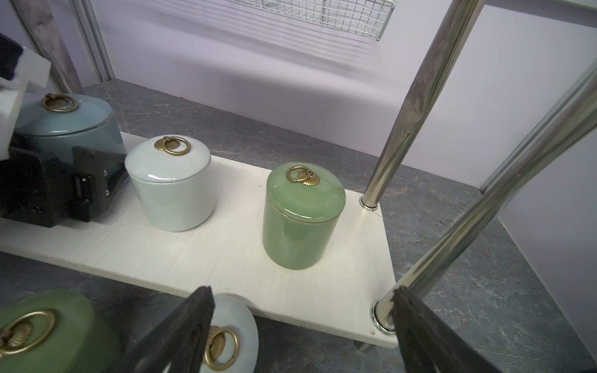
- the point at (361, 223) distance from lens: 31 cm.
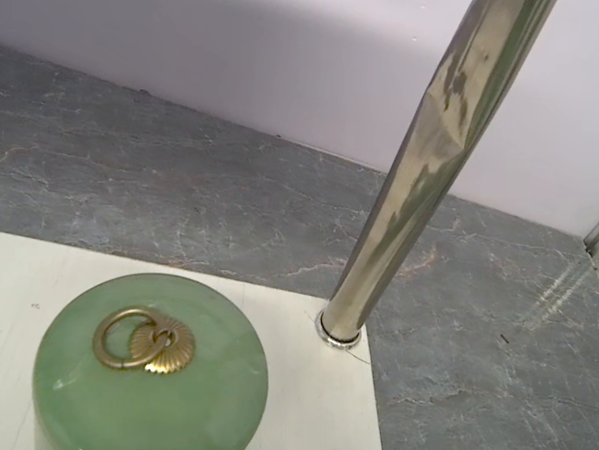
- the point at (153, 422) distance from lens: 17 cm.
